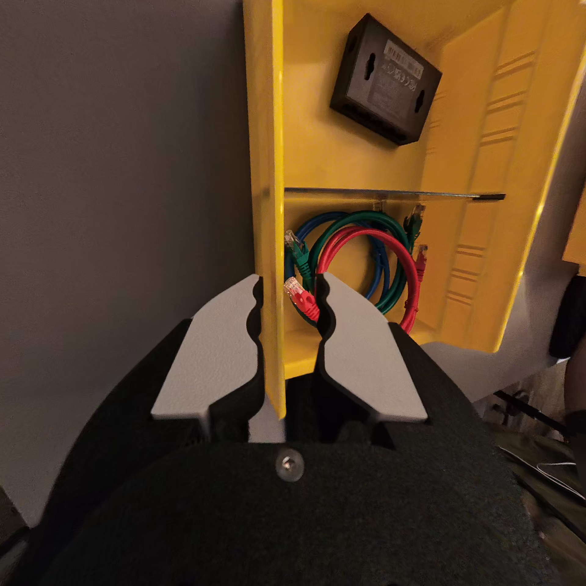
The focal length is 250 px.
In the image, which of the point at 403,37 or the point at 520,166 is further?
the point at 403,37

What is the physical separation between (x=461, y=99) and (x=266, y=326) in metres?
0.261

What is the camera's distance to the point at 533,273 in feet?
1.287

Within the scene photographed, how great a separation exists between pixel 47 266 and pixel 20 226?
28mm

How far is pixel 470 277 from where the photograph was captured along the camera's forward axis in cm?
23.3

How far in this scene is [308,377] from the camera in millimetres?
265

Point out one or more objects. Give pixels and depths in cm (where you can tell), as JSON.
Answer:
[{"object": "black switch", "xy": [385, 79], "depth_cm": 19.2}, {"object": "red plug", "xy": [299, 296], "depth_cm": 19.6}, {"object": "black divider", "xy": [380, 191], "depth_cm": 19.3}, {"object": "yellow bin", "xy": [265, 158]}]

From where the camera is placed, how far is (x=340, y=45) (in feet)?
0.634

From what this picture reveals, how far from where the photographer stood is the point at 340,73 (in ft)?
0.635

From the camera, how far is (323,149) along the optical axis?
0.212m

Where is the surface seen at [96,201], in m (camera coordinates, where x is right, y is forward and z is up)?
(-0.137, 0.171, 0.064)

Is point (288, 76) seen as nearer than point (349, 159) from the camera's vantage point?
Yes

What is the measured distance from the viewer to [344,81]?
189 millimetres

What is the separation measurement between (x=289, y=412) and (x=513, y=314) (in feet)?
1.323

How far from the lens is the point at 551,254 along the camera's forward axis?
0.396 m

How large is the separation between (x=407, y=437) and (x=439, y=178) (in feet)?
0.871

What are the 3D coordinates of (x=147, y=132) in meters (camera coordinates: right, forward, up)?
(-0.101, 0.170, 0.111)

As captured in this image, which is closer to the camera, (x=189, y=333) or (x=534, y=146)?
(x=189, y=333)
